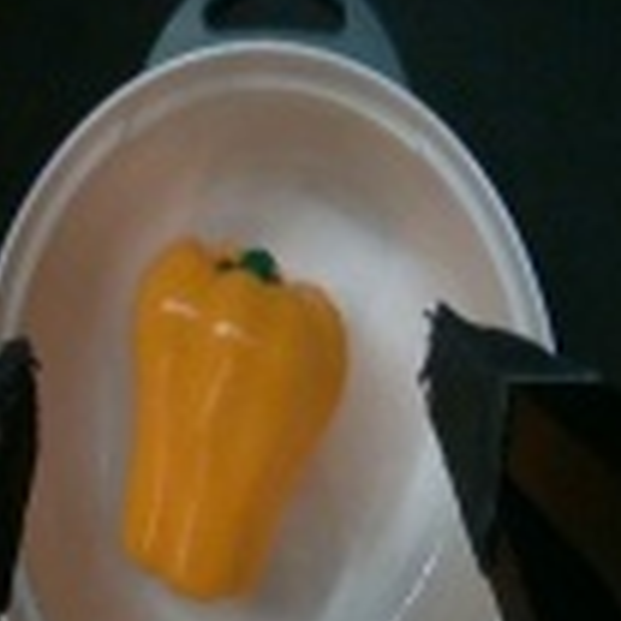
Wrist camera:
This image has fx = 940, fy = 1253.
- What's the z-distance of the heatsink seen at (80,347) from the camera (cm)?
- No heatsink in this image
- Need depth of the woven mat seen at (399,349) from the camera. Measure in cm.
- Not in the image
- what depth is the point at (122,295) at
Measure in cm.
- Roughly 20 cm
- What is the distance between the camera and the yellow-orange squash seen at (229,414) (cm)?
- Roughly 18 cm
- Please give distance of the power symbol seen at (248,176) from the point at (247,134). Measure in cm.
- Not in this picture
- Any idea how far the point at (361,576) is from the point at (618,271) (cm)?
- Roughly 8 cm
